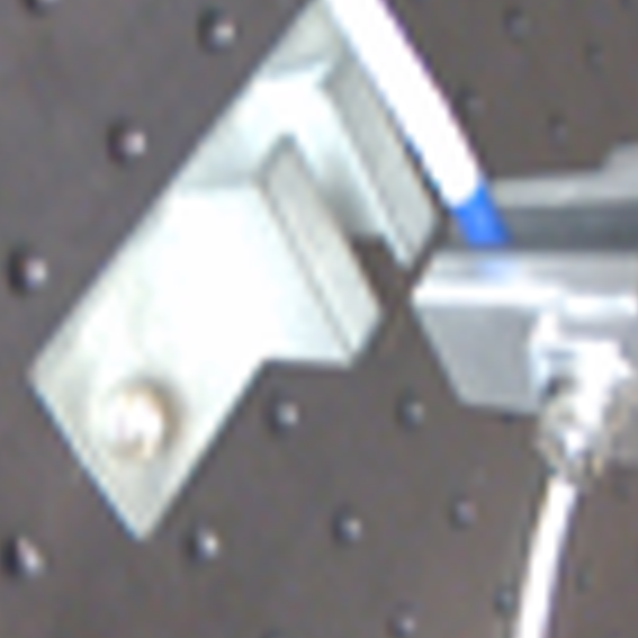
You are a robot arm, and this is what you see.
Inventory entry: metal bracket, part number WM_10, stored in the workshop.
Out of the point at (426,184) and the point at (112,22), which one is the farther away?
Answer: The farther one is the point at (426,184).
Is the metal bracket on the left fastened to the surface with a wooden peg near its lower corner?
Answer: No, the fastener near the lower corner of the bracket is a round, shiny metallic one.
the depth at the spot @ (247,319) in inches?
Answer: Depth: 6.7 in.
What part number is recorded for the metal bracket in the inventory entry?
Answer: The recorded part number is WM_10.
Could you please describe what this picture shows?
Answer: The picture shows a blurry close-up of a pale metal bracket with a notch on a dark, dotted surface, next to a silver metal block and white cables.
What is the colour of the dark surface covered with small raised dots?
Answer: Dark greyish brown
